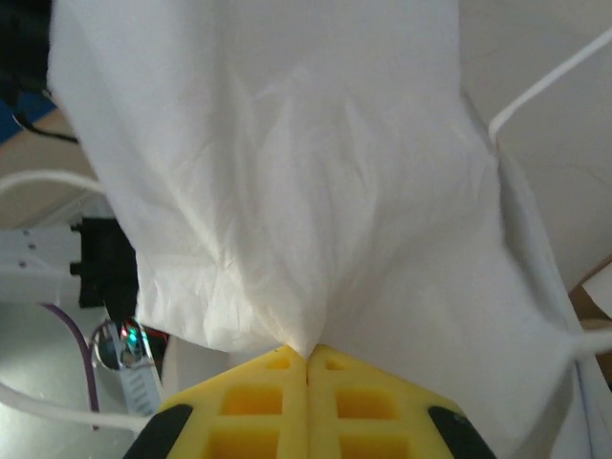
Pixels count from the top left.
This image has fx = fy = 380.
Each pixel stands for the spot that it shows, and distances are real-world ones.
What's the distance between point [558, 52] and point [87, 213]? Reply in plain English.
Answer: roughly 71.7 centimetres
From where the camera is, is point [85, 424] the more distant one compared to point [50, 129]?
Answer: No.
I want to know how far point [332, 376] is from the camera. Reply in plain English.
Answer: Somewhere near 7.4 centimetres.
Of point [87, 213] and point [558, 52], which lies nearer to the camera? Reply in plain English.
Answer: The nearer one is point [558, 52].
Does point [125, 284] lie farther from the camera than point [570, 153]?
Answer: No.
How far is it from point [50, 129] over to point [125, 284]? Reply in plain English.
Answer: Straight line: 35.3 centimetres.
